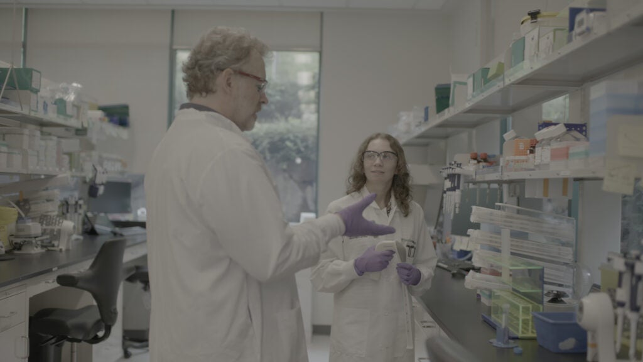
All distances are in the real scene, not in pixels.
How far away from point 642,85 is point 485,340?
0.93 meters

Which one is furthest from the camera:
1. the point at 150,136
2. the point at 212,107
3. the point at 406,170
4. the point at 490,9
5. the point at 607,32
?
the point at 150,136

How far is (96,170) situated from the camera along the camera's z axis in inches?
174

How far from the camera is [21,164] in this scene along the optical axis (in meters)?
3.24

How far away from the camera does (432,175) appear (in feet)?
13.8

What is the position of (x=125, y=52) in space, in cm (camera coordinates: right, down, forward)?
(-213, -139, 547)

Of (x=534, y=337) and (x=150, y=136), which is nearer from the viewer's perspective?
(x=534, y=337)

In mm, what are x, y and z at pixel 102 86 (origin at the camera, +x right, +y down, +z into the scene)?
(-2381, -1028, 5492)

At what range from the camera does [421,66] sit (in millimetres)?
5336

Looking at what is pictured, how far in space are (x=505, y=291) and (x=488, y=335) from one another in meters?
0.20

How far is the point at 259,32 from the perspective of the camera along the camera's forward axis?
5.43 m

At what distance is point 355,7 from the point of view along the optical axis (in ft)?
17.1

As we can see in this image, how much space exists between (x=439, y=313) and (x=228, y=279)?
3.60 ft

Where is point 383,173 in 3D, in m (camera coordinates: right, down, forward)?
(0.29, -0.03, 2.39)

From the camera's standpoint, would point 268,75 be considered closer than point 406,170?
No

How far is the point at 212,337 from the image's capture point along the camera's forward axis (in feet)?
4.45

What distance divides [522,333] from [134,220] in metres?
4.54

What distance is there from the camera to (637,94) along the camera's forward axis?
1.28 meters

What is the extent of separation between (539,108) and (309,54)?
336 centimetres

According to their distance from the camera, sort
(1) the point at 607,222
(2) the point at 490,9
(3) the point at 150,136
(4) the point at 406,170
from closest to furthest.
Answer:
1. (1) the point at 607,222
2. (4) the point at 406,170
3. (2) the point at 490,9
4. (3) the point at 150,136

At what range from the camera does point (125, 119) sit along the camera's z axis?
17.4ft

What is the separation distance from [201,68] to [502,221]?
1.32 m

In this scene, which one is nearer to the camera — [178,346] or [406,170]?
[178,346]
